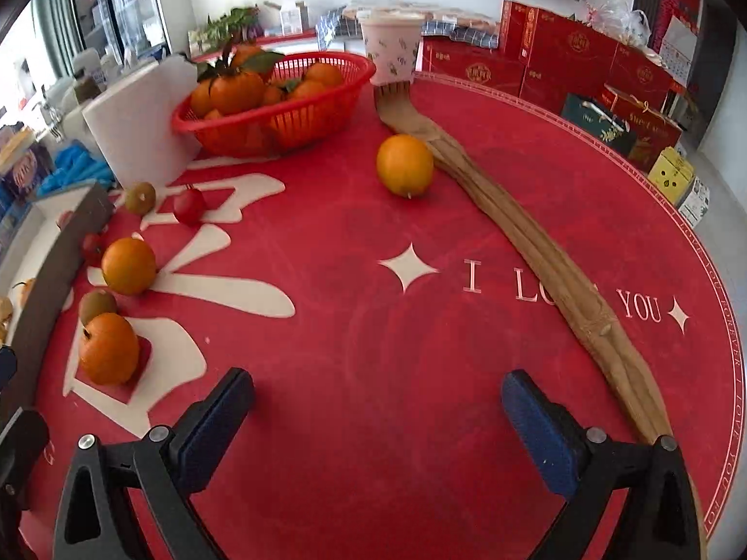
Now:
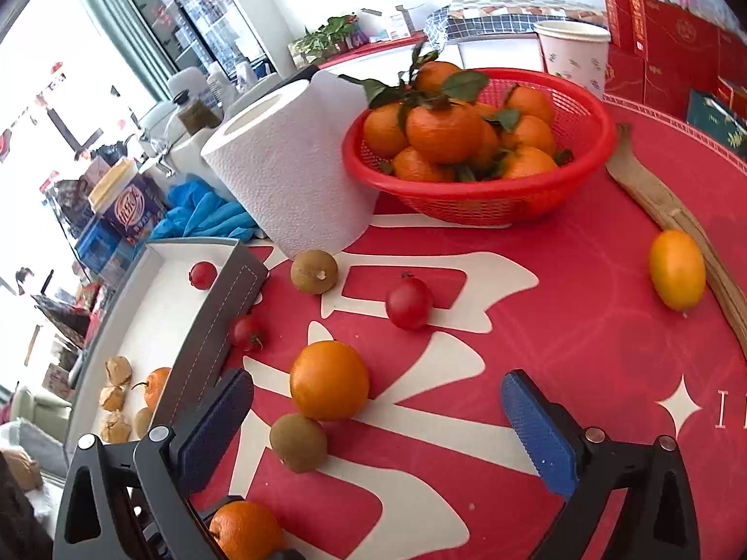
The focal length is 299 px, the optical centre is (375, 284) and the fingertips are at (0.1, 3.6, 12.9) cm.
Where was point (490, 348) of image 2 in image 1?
[237, 230]
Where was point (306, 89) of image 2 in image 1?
[156, 67]
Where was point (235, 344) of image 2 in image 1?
[84, 259]
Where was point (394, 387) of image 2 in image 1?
[171, 263]
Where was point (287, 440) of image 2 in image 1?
[87, 309]
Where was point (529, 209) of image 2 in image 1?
[281, 137]
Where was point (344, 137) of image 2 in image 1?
[176, 104]
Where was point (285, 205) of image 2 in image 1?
[132, 156]
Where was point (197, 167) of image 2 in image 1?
[80, 133]
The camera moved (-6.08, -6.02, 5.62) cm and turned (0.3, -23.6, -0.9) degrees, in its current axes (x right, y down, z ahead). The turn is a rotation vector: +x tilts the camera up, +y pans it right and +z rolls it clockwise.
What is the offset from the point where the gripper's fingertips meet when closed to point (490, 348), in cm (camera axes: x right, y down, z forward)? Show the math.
Match in image 1: (237, 230)
Lens distortion: too large to triangulate
Estimated depth ≈ 12.4 cm
Right of the camera ≈ 5.1 cm
Down from the camera ≈ 2.8 cm
From the fingertips = (right, down, depth) − fingertips = (5.1, 2.8, 12.4) − (0.1, 3.6, 12.9) = (5.0, -0.8, -0.5) cm
Is that point where the fingertips would close? maybe
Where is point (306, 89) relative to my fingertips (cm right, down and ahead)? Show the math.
Match in image 1: (156, 67)
Lens distortion: too large to triangulate
Estimated depth ≈ 12.9 cm
Right of the camera ≈ -3.6 cm
Down from the camera ≈ -10.2 cm
From the fingertips = (right, down, depth) − fingertips = (-3.6, -10.2, 12.9) − (0.1, 3.6, 12.9) = (-3.7, -13.8, 0.0) cm
Is that point where the fingertips would close? no
